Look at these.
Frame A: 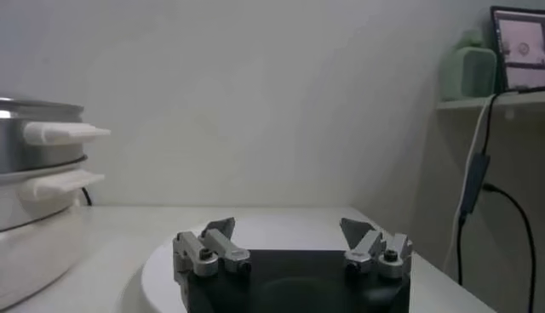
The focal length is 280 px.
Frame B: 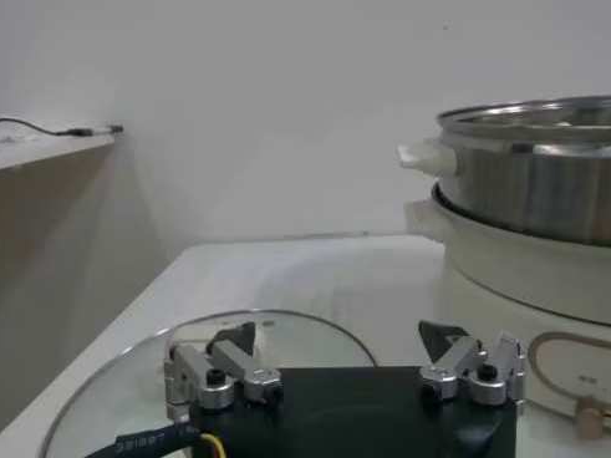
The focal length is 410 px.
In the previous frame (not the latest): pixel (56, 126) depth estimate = 30.3 cm
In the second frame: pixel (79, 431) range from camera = 34.5 cm
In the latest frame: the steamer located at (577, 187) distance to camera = 24.3 cm
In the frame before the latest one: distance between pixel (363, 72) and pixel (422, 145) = 25.7 cm
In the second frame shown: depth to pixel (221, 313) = 50.4 cm
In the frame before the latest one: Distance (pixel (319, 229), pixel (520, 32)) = 73.1 cm
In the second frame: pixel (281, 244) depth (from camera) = 72.1 cm
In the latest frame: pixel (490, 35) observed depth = 59.9 cm
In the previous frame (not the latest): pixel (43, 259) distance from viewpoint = 32.5 cm
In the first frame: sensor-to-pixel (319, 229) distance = 57.1 cm
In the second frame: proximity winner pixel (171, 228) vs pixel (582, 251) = pixel (582, 251)
